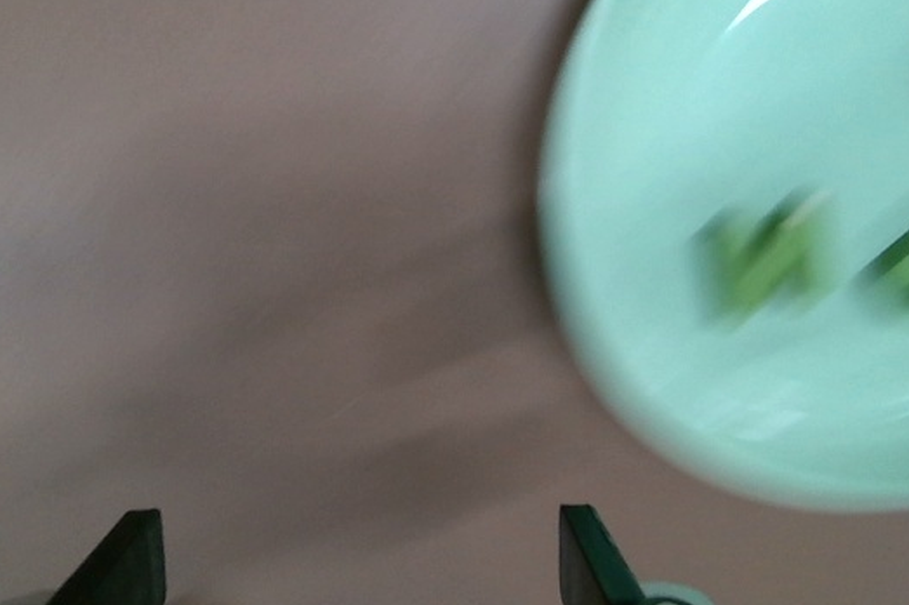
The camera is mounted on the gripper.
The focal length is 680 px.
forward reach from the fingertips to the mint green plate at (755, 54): 3.3 cm
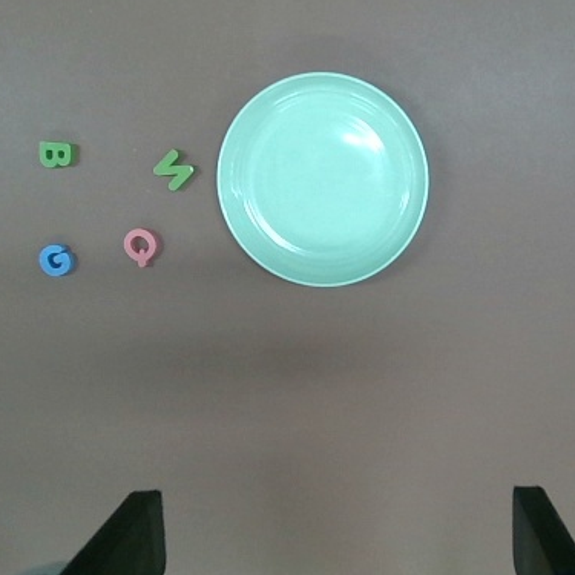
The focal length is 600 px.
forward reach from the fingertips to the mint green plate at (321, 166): 42.6 cm
